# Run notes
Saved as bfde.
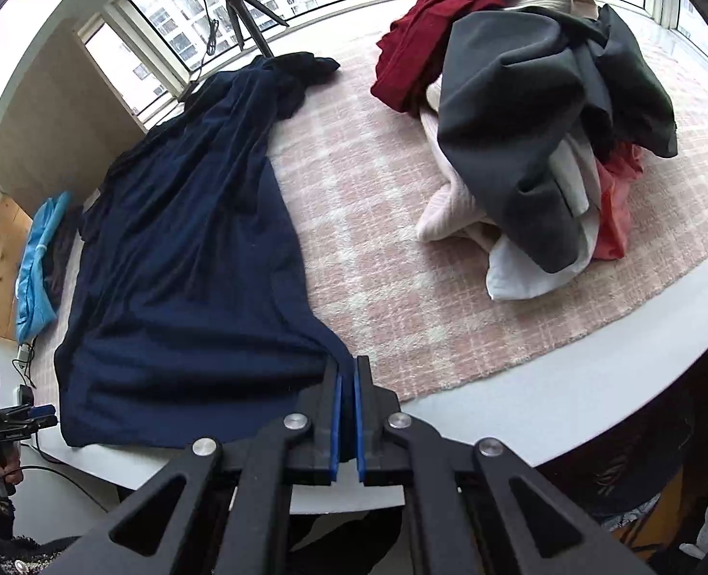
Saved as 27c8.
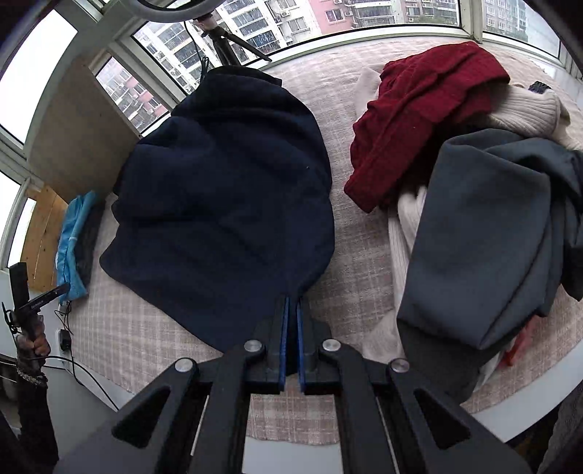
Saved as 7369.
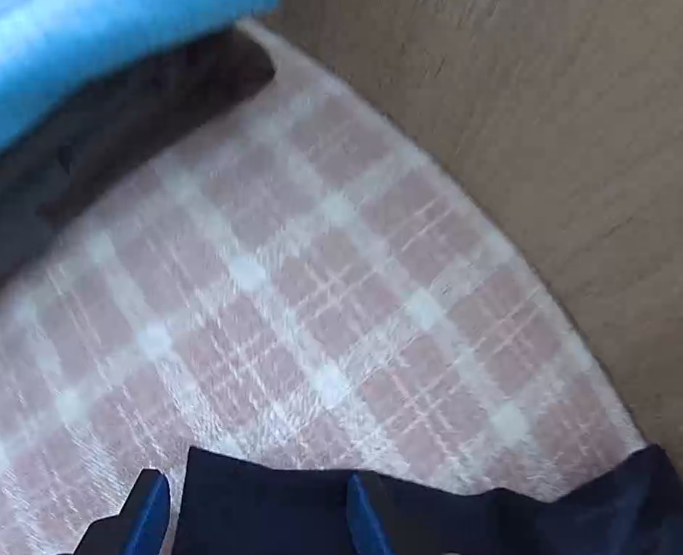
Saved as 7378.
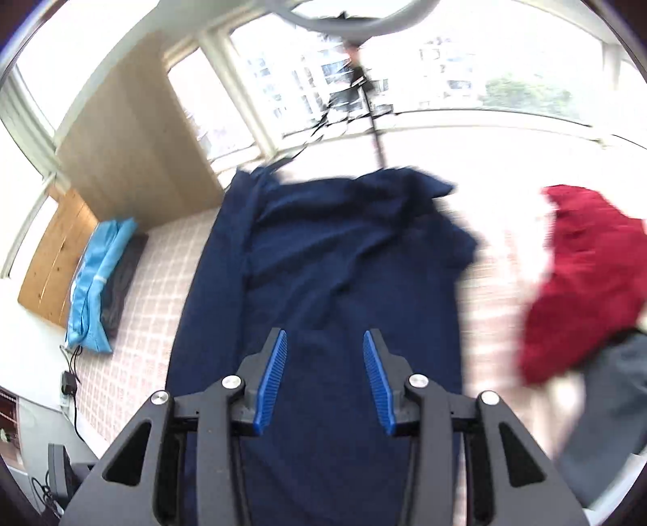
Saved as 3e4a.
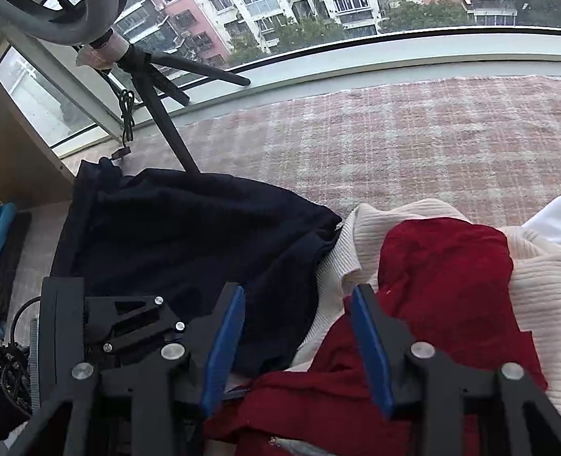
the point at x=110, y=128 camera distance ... 20.2 inches.
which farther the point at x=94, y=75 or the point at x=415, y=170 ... The point at x=94, y=75.
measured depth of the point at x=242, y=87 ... 17.1 inches.
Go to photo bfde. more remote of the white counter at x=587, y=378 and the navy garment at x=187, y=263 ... The navy garment.
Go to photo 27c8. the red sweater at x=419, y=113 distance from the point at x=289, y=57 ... 19.3 inches.
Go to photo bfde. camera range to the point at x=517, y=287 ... 6.4 inches.
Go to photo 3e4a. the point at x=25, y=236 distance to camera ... 22.6 inches.
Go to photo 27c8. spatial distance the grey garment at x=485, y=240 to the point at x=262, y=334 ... 4.7 inches.
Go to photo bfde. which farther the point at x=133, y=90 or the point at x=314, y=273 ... The point at x=133, y=90.
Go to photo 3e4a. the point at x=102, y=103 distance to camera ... 18.7 inches.
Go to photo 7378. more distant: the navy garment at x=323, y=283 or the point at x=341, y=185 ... The point at x=341, y=185.
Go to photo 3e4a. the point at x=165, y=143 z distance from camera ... 19.0 inches.
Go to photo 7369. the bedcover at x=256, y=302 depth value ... 6.1 inches.
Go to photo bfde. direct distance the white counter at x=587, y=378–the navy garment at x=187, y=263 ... 13.7 inches.
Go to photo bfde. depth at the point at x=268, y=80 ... 12.0 inches.
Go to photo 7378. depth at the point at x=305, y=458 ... 7.7 inches.
